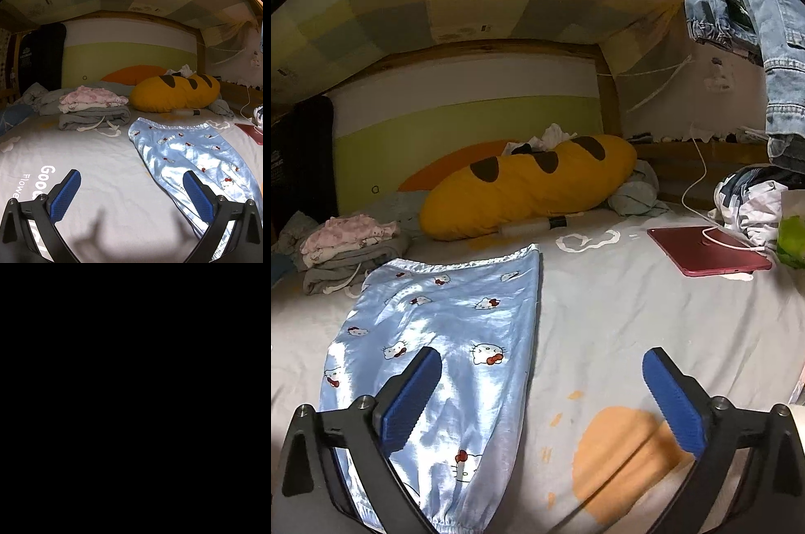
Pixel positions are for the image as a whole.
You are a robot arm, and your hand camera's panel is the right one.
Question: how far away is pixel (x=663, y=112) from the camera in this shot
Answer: 84.7 cm

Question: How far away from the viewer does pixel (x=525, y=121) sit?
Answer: 112.9 cm

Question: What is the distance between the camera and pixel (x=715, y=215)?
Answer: 56.9 cm

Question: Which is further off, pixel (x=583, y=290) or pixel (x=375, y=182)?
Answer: pixel (x=375, y=182)

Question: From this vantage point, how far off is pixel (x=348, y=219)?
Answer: 50.0 cm

